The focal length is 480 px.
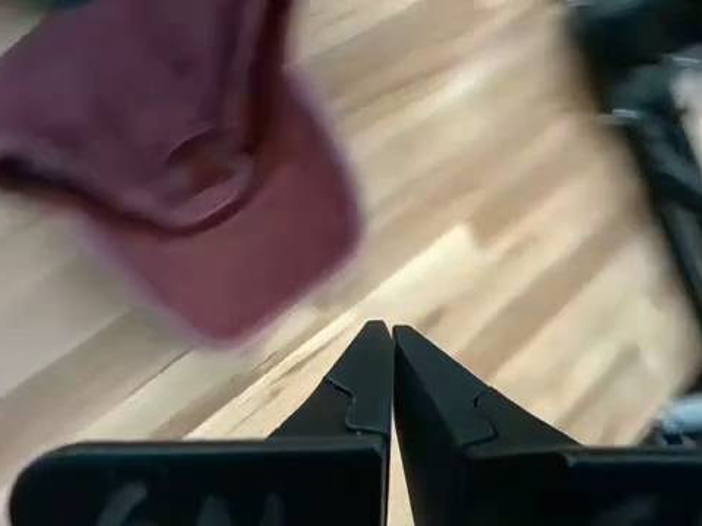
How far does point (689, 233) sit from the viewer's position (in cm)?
49.0

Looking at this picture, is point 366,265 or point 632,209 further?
point 632,209

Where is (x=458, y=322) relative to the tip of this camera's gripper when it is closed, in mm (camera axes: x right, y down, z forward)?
(77, 29, 285)

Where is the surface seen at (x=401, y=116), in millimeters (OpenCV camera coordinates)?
(39, -113, 364)

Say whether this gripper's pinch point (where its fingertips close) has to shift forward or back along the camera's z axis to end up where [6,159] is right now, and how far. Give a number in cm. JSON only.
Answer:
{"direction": "forward", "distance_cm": 10.0}

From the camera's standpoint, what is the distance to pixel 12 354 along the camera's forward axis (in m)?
0.271

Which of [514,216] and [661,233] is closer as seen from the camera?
[514,216]

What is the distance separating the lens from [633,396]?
1.599 feet

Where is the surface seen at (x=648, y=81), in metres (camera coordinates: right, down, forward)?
(0.283, -0.173, 0.441)

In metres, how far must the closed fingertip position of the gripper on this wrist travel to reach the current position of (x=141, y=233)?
0.201

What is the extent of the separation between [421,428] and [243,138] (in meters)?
0.252

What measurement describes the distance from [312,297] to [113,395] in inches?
5.53

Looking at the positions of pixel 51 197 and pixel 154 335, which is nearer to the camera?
pixel 51 197

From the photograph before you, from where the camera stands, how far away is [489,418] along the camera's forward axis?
6.4 cm

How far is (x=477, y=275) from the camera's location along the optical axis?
1.310 ft

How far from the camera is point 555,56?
0.425 m

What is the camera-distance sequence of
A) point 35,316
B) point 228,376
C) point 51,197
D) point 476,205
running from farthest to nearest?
point 476,205 → point 228,376 → point 35,316 → point 51,197

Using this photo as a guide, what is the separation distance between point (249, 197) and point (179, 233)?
0.050 metres

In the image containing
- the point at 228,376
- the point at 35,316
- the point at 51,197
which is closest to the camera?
the point at 51,197

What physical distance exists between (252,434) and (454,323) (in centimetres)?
18.0

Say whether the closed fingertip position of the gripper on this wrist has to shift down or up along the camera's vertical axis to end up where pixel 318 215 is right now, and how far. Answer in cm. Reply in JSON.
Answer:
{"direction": "up", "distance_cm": 5.1}

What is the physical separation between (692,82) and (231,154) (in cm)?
48.9

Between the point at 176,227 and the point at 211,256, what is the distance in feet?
0.099

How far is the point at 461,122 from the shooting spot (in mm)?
387

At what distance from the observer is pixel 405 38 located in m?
0.363

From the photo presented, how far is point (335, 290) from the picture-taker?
349 mm

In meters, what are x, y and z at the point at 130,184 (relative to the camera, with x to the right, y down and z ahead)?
(-0.124, -0.044, 0.270)
